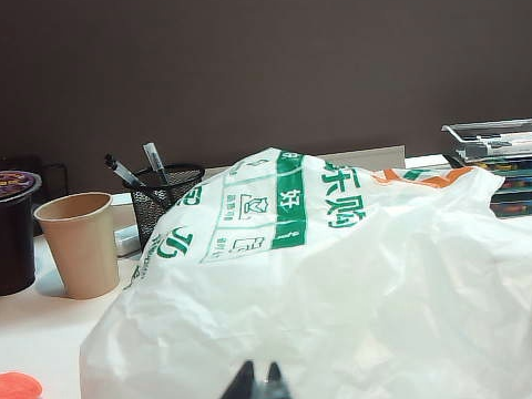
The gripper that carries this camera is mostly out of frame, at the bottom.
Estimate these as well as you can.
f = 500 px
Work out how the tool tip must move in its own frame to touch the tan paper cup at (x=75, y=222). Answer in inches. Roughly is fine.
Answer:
left 9 inches, down 7 inches and forward 13 inches
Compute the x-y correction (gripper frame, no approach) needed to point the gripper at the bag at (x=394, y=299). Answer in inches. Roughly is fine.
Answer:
right 2 inches and down 5 inches
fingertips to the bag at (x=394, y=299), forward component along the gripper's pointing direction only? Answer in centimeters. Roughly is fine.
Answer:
15 centimeters
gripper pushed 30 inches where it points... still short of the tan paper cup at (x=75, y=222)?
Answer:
no
